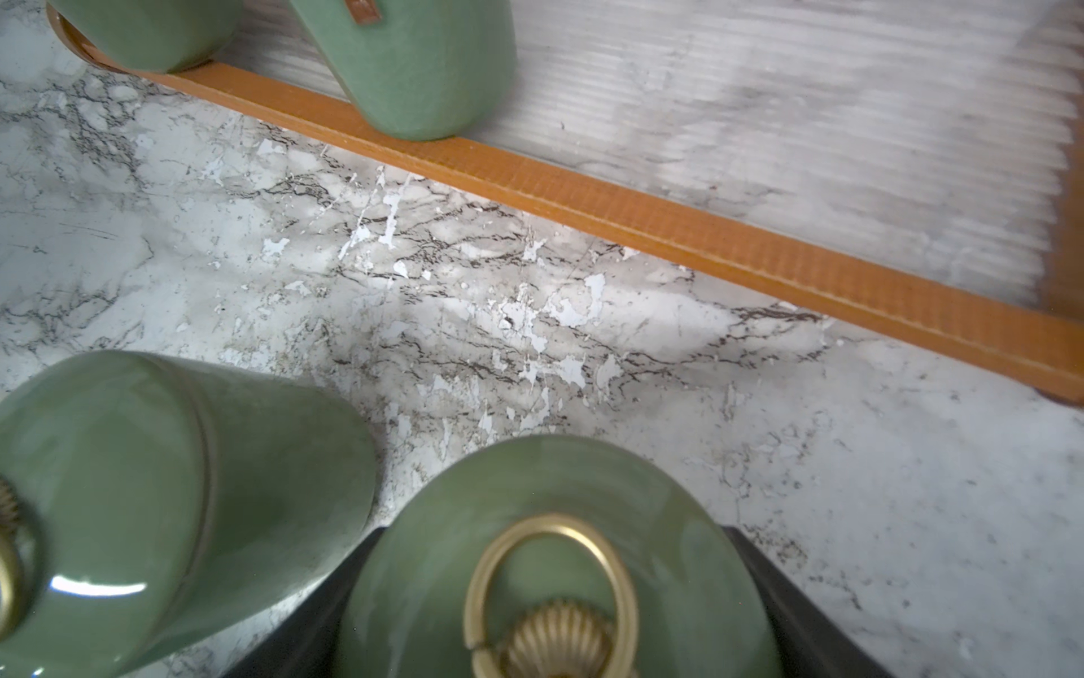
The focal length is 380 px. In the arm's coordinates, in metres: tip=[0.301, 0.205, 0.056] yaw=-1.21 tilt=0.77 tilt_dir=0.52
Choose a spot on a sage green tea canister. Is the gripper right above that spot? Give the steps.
Sage green tea canister: pixel (189, 478)
Where the gripper would land: (564, 556)
Error right in the picture ≈ -0.079 m
Error up in the picture ≈ 0.017 m
Picture right, in the arm's axes = (cos(yaw), sin(yaw)) = (cos(-1.21), sin(-1.21)) = (0.353, -0.936)
Picture up, in the arm's axes = (-sin(yaw), cos(yaw)) = (0.936, 0.353)
Move = error right * picture right + error up * picture up = -0.079 * (0.353, -0.936) + 0.017 * (0.936, 0.353) = (-0.012, 0.080) m
Target = tip + move = (0.301, 0.205) + (-0.012, 0.080) = (0.289, 0.285) m
Distance to move = sqrt((-0.012)^2 + 0.080^2) = 0.081 m
Lined up (within 0.02 m)? 0.081 >= 0.02, so no
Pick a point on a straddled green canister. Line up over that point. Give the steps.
Straddled green canister: pixel (419, 57)
Where the gripper would land: (564, 556)
Error right in the picture ≈ -0.047 m
Error up in the picture ≈ 0.142 m
Picture right, in the arm's axes = (cos(yaw), sin(yaw)) = (cos(-1.21), sin(-1.21)) = (0.353, -0.936)
Picture up, in the arm's axes = (-sin(yaw), cos(yaw)) = (0.936, 0.353)
Move = error right * picture right + error up * picture up = -0.047 * (0.353, -0.936) + 0.142 * (0.936, 0.353) = (0.116, 0.094) m
Target = tip + move = (0.301, 0.205) + (0.116, 0.094) = (0.417, 0.299) m
Distance to move = sqrt(0.116^2 + 0.094^2) = 0.149 m
Lined up already (within 0.02 m)? 0.149 >= 0.02, so no
